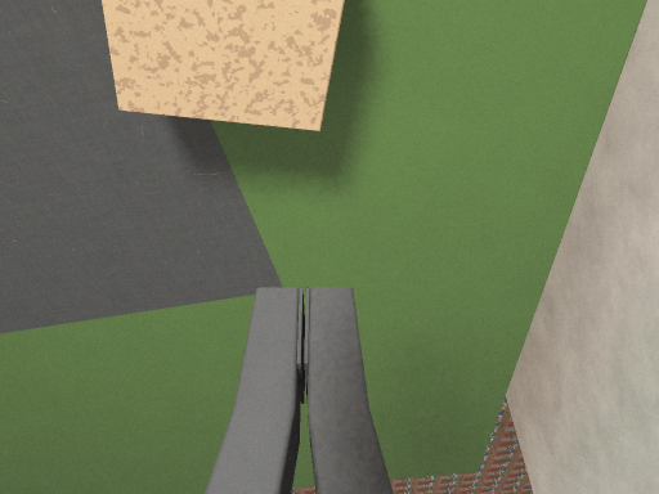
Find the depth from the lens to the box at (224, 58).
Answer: approx. 25.4 centimetres
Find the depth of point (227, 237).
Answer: approx. 43.1 centimetres
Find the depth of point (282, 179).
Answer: approx. 38.6 centimetres
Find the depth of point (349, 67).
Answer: approx. 32.1 centimetres
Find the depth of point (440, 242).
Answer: approx. 45.0 centimetres
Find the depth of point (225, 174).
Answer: approx. 38.0 centimetres
